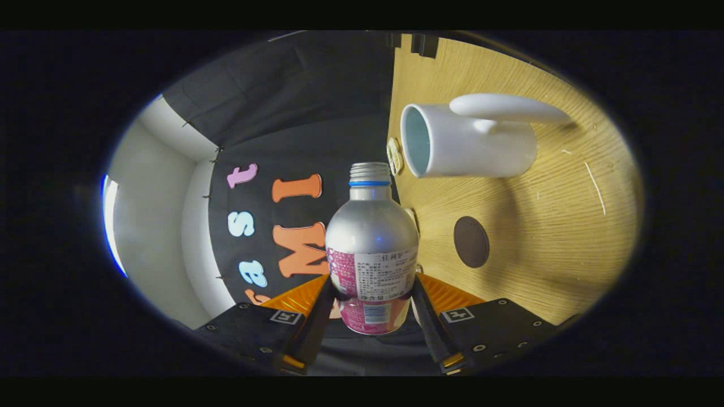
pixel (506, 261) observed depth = 12.8 cm
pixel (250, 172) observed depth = 93.2 cm
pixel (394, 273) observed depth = 10.4 cm
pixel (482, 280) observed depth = 17.3 cm
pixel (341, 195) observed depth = 90.6 cm
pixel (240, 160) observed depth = 93.4 cm
